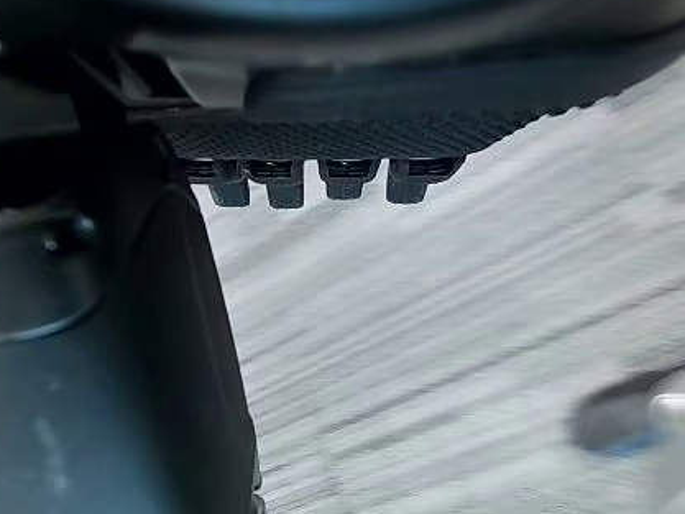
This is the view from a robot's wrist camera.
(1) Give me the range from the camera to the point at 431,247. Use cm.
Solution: 60.5 cm.
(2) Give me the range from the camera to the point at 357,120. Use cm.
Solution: 6.6 cm.
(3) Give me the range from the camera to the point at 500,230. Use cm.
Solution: 57.9 cm.
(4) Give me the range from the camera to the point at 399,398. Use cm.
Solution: 58.8 cm.
